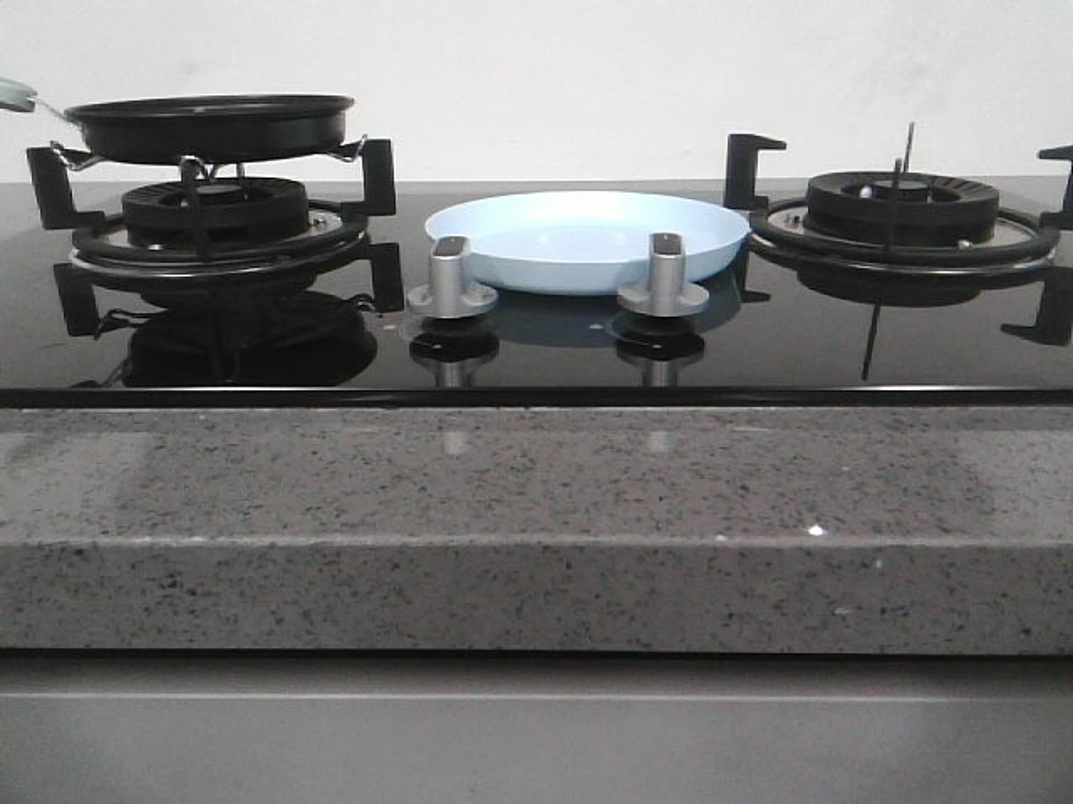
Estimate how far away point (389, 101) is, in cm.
76.6
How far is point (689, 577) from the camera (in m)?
0.237
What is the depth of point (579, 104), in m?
0.761
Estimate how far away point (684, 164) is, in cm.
77.7
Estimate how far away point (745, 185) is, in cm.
55.2
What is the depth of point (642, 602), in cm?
24.0
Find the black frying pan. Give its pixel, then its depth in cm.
(176, 128), 43.8 cm
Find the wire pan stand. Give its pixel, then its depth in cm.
(67, 158), 50.3 cm
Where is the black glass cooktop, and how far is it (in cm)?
(773, 332), 83.5 cm
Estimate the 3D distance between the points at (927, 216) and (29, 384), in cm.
86.9
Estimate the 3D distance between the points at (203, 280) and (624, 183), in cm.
44.5
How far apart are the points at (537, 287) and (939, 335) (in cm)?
59.2
